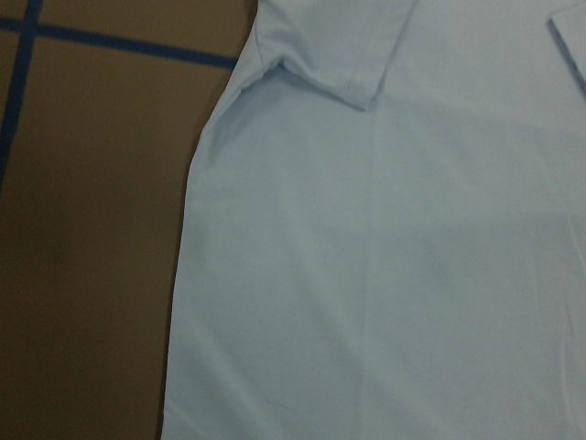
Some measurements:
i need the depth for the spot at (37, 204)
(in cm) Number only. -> 28.1
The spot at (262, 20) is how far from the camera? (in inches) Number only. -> 12.7
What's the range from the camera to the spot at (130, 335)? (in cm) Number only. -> 28.3
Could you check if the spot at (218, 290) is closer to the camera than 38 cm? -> yes
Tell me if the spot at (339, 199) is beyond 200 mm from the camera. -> yes
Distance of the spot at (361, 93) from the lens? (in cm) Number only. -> 33.3
